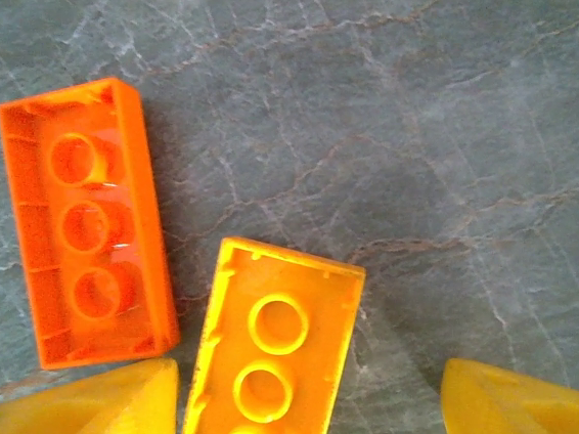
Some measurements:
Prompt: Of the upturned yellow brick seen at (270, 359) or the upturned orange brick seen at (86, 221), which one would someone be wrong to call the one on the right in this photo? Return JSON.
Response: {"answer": "the upturned orange brick"}

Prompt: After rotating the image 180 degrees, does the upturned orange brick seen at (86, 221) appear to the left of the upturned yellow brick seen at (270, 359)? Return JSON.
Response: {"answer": "no"}

